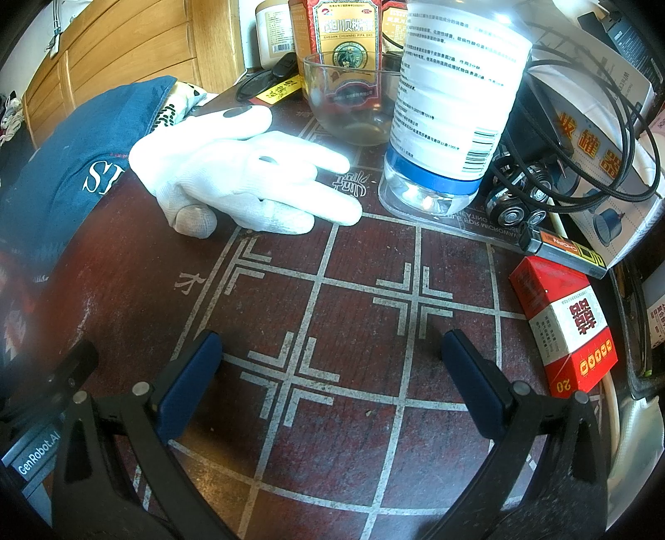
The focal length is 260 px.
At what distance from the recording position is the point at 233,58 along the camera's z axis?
460 mm

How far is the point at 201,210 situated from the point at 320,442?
0.155m

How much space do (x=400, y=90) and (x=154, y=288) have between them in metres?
0.210

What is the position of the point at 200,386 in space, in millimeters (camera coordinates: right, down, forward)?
(-54, 52, 89)

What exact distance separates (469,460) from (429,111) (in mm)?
190

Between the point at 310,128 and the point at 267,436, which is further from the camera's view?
the point at 310,128

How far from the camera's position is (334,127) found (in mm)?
222

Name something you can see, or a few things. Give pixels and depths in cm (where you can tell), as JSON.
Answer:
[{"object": "red box", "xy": [565, 324]}, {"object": "plastic bottle", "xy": [453, 95], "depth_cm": 10.0}]

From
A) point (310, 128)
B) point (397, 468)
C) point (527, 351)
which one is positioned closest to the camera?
point (397, 468)

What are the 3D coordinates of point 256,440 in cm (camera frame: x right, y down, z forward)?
(-3.5, 8.6, 9.9)

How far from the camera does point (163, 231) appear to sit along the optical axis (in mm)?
180

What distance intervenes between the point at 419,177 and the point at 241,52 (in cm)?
68.3

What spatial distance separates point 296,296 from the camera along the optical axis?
5.75 inches

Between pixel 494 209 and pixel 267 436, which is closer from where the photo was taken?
pixel 267 436

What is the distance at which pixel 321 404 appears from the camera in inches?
4.36

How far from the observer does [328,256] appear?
0.163 m

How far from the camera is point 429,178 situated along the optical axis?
150mm

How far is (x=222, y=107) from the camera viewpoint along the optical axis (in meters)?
0.357
